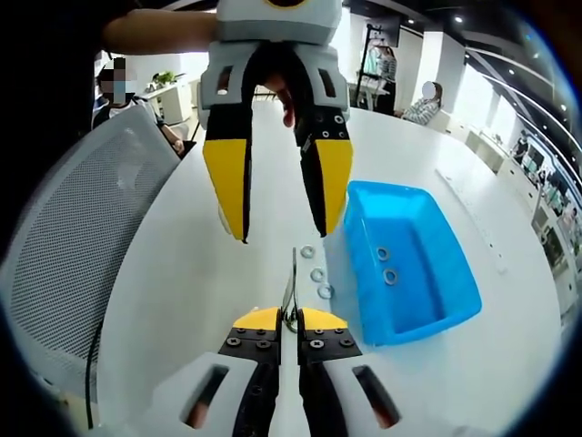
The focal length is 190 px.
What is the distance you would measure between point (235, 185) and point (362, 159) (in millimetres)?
326

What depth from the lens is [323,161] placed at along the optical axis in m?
0.091

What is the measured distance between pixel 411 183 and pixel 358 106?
2190mm

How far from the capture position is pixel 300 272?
183mm

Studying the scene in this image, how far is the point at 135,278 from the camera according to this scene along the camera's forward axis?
6.18 inches

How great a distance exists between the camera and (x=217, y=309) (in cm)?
15.1

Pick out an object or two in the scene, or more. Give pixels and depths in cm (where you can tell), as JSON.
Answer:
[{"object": "blue container", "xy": [409, 264], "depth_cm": 18.9}, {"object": "mesh office chair", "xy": [74, 237]}]

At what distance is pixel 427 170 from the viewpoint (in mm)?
354

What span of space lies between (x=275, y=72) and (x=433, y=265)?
0.250 m

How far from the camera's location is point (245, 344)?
6.7cm

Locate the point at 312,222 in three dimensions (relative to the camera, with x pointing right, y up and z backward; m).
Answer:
(0.024, 0.000, -0.227)

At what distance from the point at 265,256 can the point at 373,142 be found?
0.394 meters

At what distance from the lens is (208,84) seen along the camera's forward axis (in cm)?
7.8

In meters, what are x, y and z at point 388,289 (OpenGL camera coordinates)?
(0.098, -0.068, -0.168)

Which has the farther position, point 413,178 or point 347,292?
point 413,178

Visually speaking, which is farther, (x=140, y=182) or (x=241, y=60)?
(x=140, y=182)

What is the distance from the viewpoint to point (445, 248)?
16.6 centimetres

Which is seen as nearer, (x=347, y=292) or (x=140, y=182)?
(x=347, y=292)
